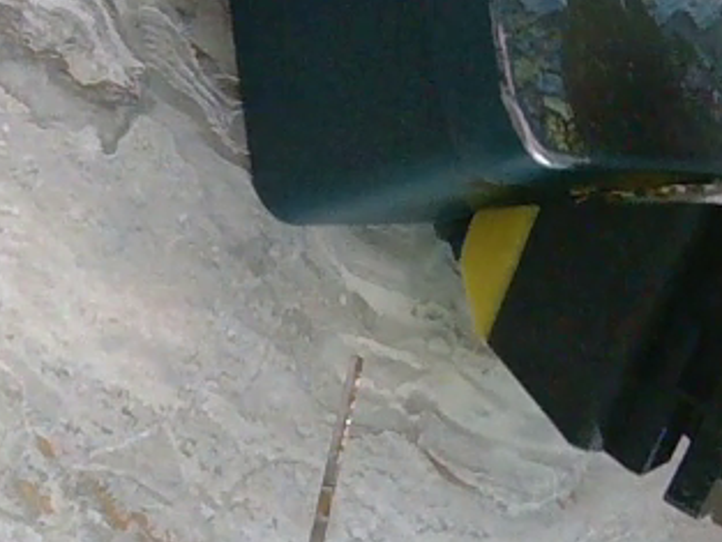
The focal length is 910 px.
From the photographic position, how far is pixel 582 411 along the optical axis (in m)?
0.189

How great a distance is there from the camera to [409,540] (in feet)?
0.773

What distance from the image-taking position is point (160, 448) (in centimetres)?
18.4

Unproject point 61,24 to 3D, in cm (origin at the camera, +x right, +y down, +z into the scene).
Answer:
(-6.2, -5.1, 18.2)

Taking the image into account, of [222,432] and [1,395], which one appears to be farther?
[222,432]

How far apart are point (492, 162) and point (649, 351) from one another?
0.173 feet

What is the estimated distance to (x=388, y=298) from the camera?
24.4cm

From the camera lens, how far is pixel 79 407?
17.2 cm

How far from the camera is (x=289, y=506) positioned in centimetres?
20.8

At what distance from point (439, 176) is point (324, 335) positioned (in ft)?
0.209

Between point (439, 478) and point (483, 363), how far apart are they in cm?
4.0

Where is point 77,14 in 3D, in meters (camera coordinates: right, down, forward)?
(-0.059, -0.053, 0.185)

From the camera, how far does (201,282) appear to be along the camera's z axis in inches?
7.81

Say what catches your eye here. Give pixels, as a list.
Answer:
- thin silver key (331, 464)

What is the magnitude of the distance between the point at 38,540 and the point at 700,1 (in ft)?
0.620

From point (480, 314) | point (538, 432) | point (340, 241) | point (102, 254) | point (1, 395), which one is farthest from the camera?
point (538, 432)

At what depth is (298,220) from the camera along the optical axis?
21.3 centimetres

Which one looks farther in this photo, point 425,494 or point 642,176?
point 425,494
